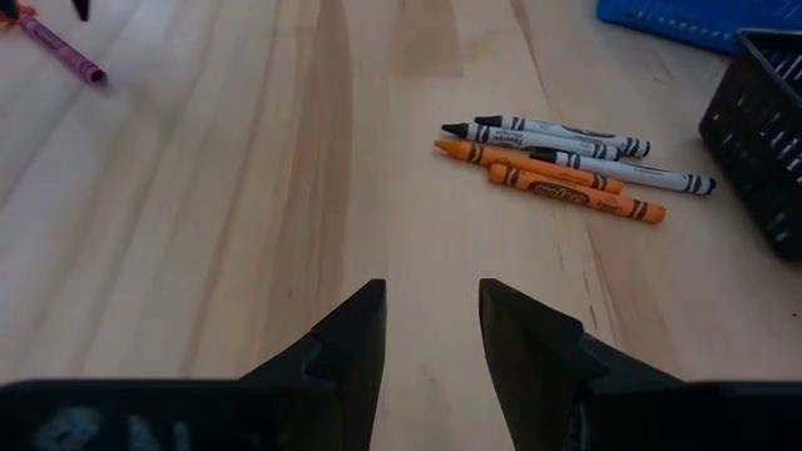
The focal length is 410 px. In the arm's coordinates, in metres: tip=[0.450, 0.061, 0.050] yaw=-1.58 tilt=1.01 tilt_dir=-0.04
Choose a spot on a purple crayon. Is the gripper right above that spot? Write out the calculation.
Purple crayon: pixel (77, 62)
Where the gripper would land: (426, 364)
Gap right in the image ~ -0.189 m
Gap up in the image ~ 0.156 m
Image right, in the arm's axes = (cos(yaw), sin(yaw)) = (cos(-1.58), sin(-1.58)) = (-0.009, -1.000)
Image up, in the arm's axes = (-sin(yaw), cos(yaw)) = (1.000, -0.009)
Move = gap right * image right + gap up * image up = -0.189 * (-0.009, -1.000) + 0.156 * (1.000, -0.009) = (0.158, 0.188) m
Goal = tip + move = (0.450, 0.061) + (0.158, 0.188) = (0.608, 0.249) m
Length of the move = sqrt(0.158**2 + 0.188**2) = 0.246 m
Lined up (within 0.02 m)? 0.246 >= 0.02, so no
